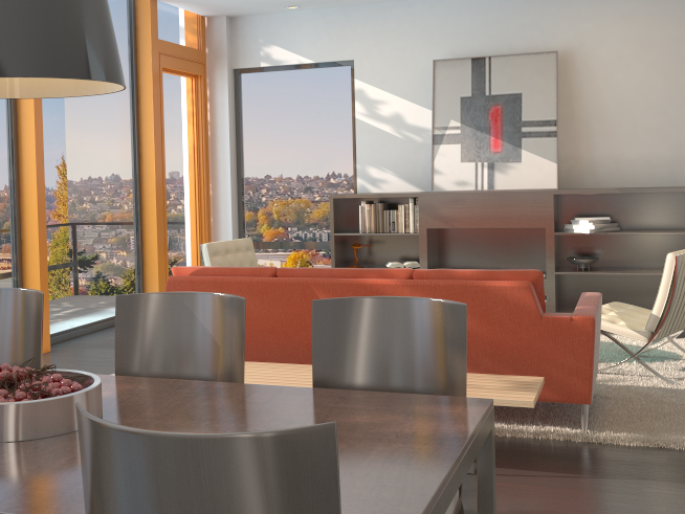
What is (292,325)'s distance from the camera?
5.08 metres

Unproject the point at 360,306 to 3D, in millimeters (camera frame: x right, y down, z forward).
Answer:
(56, 153, 2938)

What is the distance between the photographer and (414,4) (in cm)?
955

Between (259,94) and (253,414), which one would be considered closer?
(253,414)

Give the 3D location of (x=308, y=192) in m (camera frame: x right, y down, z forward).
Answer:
(-0.37, -0.71, 10.15)

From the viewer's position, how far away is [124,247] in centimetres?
881

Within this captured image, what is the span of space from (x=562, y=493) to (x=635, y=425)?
109 centimetres

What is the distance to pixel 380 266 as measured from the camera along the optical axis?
960 centimetres

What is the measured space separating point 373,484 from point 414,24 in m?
8.16

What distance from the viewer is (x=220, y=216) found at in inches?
404

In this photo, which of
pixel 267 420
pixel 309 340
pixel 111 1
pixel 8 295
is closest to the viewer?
pixel 267 420

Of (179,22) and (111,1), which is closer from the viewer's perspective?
(111,1)

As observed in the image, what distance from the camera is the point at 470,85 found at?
928cm

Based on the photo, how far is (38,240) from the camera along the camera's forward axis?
7.18m

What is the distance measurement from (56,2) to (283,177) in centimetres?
804

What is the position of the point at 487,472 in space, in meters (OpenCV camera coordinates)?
(0.40, 0.59, 2.65)

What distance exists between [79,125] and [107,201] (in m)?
0.82

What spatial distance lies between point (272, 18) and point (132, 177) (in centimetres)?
248

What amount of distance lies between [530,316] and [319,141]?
5.70 metres

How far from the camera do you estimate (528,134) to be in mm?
9071

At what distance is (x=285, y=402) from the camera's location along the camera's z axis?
265cm

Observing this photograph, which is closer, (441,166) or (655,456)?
(655,456)

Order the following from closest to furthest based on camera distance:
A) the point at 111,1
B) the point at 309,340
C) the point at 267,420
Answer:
the point at 267,420 < the point at 309,340 < the point at 111,1
